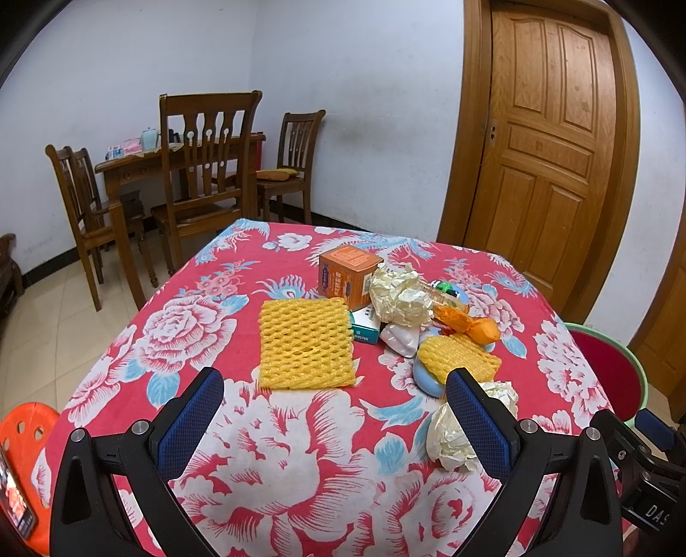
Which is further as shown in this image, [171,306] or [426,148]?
[426,148]

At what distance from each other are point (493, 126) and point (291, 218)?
168.3cm

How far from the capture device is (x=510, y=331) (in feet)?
0.898

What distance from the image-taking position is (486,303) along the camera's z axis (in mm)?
323

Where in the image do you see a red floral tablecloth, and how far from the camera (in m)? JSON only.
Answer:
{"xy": [299, 449], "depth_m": 0.155}

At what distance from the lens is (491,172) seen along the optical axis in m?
1.248

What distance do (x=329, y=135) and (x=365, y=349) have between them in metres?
1.789

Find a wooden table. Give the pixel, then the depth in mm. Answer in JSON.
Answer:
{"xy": [128, 167], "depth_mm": 720}

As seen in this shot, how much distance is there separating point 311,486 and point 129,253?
1.217 m

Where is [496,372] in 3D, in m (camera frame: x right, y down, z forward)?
(0.157, 0.078, 0.219)

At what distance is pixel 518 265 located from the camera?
52.08 inches

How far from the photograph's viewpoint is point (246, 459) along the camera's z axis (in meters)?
0.143

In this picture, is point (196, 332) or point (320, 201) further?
point (320, 201)

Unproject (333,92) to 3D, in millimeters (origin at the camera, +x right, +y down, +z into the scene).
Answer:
(-27, -1387, 1449)

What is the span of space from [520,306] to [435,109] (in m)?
1.283

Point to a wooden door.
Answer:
(545,142)

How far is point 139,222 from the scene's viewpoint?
1018 mm

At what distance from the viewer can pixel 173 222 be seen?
88.0 centimetres

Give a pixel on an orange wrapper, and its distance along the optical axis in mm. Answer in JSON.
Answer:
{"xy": [469, 323], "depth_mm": 232}

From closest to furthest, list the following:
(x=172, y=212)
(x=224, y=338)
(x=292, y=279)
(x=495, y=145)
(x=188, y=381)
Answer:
(x=188, y=381) < (x=224, y=338) < (x=292, y=279) < (x=172, y=212) < (x=495, y=145)

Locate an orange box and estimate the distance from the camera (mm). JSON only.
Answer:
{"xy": [347, 276], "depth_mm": 237}

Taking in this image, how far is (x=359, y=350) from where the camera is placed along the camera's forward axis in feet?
0.786

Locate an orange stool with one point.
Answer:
[21,433]
